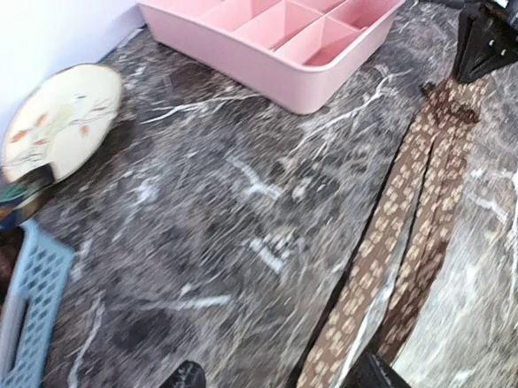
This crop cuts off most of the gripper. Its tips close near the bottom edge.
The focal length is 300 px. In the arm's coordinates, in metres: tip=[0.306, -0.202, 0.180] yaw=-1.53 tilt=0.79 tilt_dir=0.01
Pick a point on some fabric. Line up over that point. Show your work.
Fabric: at (429, 163)
Where the gripper would land: (276, 345)
Gap right in the image ≈ 0.175 m
Gap up in the image ≈ 0.180 m
Image right, in the arm's axes = (cos(yaw), sin(yaw)) = (cos(-1.53), sin(-1.53)) = (0.041, -0.999)
Image up, in the arm's axes = (-sin(yaw), cos(yaw)) = (0.999, 0.041)
Move = gap right × image right + gap up × image up = 0.175 × (0.041, -0.999) + 0.180 × (0.999, 0.041) = (0.187, -0.167) m
Target = tip + move = (0.306, -0.202) + (0.187, -0.167) = (0.493, -0.369) m
Distance to move = √(0.187² + (-0.167)²) = 0.251 m
Lined up before the move (within 0.02 m)? 0.251 ≥ 0.02, so no
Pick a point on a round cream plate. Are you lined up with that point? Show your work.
Round cream plate: at (62, 124)
Where the gripper would land: (276, 345)
Gap right in the image ≈ -0.279 m
Gap up in the image ≈ 0.247 m
Image right, in the arm's axes = (cos(yaw), sin(yaw)) = (cos(-1.53), sin(-1.53)) = (0.041, -0.999)
Image up, in the arm's axes = (-sin(yaw), cos(yaw)) = (0.999, 0.041)
Move = gap right × image right + gap up × image up = -0.279 × (0.041, -0.999) + 0.247 × (0.999, 0.041) = (0.235, 0.289) m
Target = tip + move = (0.306, -0.202) + (0.235, 0.289) = (0.541, 0.087) m
Distance to move = √(0.235² + 0.289²) = 0.372 m
Lined up (within 0.02 m)? 0.372 ≥ 0.02, so no
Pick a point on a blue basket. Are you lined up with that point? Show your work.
Blue basket: at (44, 261)
Where the gripper would land: (276, 345)
Gap right in the image ≈ -0.218 m
Gap up in the image ≈ 0.060 m
Image right, in the arm's axes = (cos(yaw), sin(yaw)) = (cos(-1.53), sin(-1.53)) = (0.041, -0.999)
Image up, in the arm's axes = (-sin(yaw), cos(yaw)) = (0.999, 0.041)
Move = gap right × image right + gap up × image up = -0.218 × (0.041, -0.999) + 0.060 × (0.999, 0.041) = (0.051, 0.220) m
Target = tip + move = (0.306, -0.202) + (0.051, 0.220) = (0.357, 0.018) m
Distance to move = √(0.051² + 0.220²) = 0.226 m
Lined up (within 0.02 m)? 0.226 ≥ 0.02, so no
